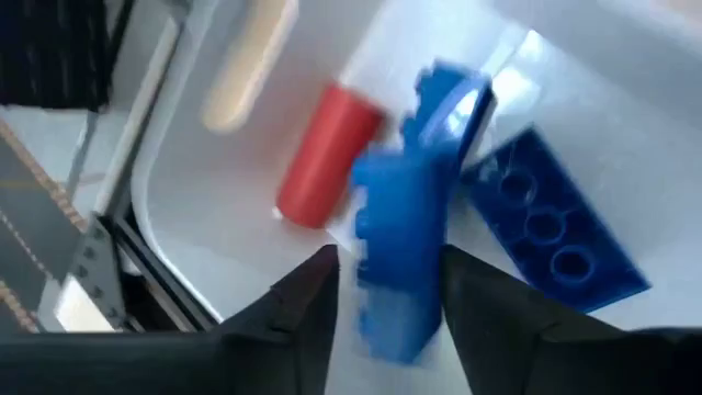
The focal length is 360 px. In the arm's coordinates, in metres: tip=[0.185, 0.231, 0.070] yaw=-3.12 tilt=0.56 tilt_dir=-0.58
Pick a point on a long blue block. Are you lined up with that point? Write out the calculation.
Long blue block: pixel (406, 263)
Where the gripper would land: (387, 262)
Error right in the picture: about 0.005 m
Error up in the picture: about 0.000 m
Picture right, in the arm's axes = (cos(yaw), sin(yaw)) = (cos(-3.12), sin(-3.12)) = (-1.000, -0.022)
Picture up, in the arm's axes = (-sin(yaw), cos(yaw)) = (0.022, -1.000)
Move = error right * picture right + error up * picture up = 0.005 * (-1.000, -0.022) + 0.000 * (0.022, -1.000) = (-0.005, 0.000) m
Goal = tip + move = (0.185, 0.231) + (-0.005, 0.000) = (0.180, 0.231) m
Length of the move = sqrt((-0.005)^2 + 0.000^2) = 0.005 m
Lined up (within 0.02 m)? 0.005 < 0.02, so yes
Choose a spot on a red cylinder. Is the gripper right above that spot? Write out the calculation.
Red cylinder: pixel (324, 169)
Where the gripper would land: (387, 262)
Error right in the picture: about -0.038 m
Error up in the picture: about 0.031 m
Picture right, in the arm's axes = (cos(yaw), sin(yaw)) = (cos(-3.12), sin(-3.12)) = (-1.000, -0.022)
Picture up, in the arm's axes = (-sin(yaw), cos(yaw)) = (0.022, -1.000)
Move = error right * picture right + error up * picture up = -0.038 * (-1.000, -0.022) + 0.031 * (0.022, -1.000) = (0.039, -0.030) m
Goal = tip + move = (0.185, 0.231) + (0.039, -0.030) = (0.224, 0.201) m
Length of the move = sqrt(0.039^2 + (-0.030)^2) = 0.049 m
Lined up (within 0.02 m)? 0.049 >= 0.02, so no
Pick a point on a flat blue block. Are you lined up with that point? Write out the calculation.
Flat blue block: pixel (548, 221)
Where the gripper would land: (387, 262)
Error right in the picture: about 0.044 m
Error up in the picture: about 0.012 m
Picture right, in the arm's axes = (cos(yaw), sin(yaw)) = (cos(-3.12), sin(-3.12)) = (-1.000, -0.022)
Picture up, in the arm's axes = (-sin(yaw), cos(yaw)) = (0.022, -1.000)
Move = error right * picture right + error up * picture up = 0.044 * (-1.000, -0.022) + 0.012 * (0.022, -1.000) = (-0.044, -0.013) m
Goal = tip + move = (0.185, 0.231) + (-0.044, -0.013) = (0.141, 0.218) m
Length of the move = sqrt((-0.044)^2 + (-0.013)^2) = 0.046 m
Lined up (within 0.02 m)? 0.046 >= 0.02, so no
